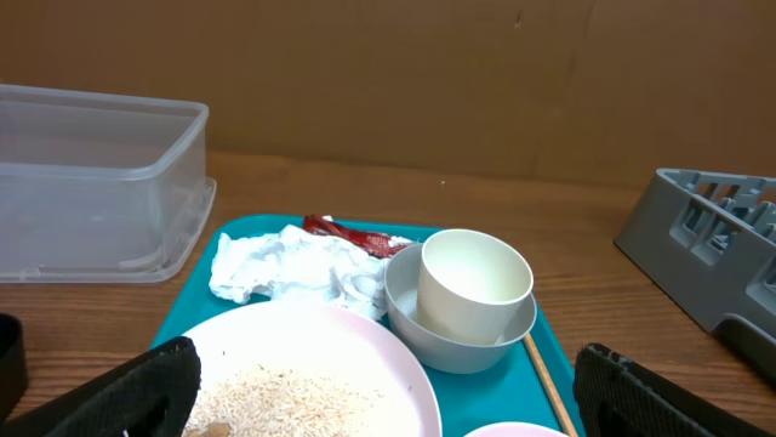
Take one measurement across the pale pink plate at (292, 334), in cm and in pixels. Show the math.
Real span ≈ 16.1 cm
Edges: (193, 328), (430, 386)
Apparent span = sqrt((430 - 193)^2 + (386 - 328)^2) = 244 px
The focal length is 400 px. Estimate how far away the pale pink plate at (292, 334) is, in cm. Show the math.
Distance from the camera = focal length * real span / apparent span = 400 * 16.1 / 244 = 26.4 cm
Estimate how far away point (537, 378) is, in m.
0.304
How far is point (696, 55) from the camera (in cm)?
56.8
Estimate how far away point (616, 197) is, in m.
0.644
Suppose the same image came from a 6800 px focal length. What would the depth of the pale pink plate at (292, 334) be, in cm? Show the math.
Distance from the camera = focal length * real span / apparent span = 6800 * 16.1 / 244 = 448.7 cm
